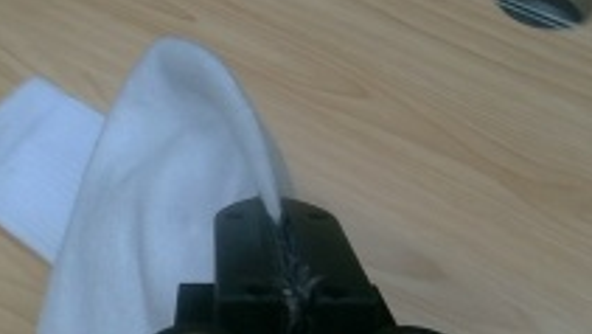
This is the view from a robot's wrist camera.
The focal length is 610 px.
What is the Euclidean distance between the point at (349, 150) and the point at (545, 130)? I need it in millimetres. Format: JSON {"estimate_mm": 85}
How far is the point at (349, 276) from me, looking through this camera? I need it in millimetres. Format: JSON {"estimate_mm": 83}
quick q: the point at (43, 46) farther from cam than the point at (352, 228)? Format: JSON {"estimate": true}
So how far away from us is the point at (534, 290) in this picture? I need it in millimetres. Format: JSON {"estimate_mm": 243}
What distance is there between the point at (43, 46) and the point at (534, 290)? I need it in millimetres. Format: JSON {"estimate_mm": 255}
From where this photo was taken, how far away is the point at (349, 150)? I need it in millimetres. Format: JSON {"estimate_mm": 277}
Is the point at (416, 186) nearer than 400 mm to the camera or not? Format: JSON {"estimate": true}
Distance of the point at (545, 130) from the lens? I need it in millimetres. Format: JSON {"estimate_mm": 285}
